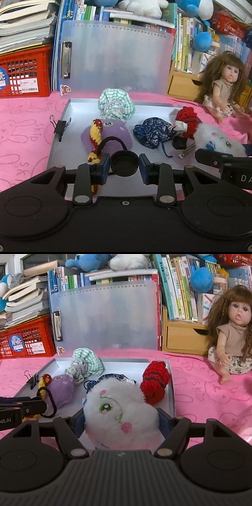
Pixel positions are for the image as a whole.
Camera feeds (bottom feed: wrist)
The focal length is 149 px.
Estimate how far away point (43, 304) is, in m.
0.388
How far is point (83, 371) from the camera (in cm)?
31.5
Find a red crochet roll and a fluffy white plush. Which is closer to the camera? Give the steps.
Red crochet roll: pixel (154, 382), depth ≈ 24.2 cm
Fluffy white plush: pixel (121, 408), depth ≈ 11.5 cm
Compare the depths: 11.5 < 24.2
Closer to the camera: fluffy white plush
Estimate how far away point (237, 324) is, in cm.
26.7
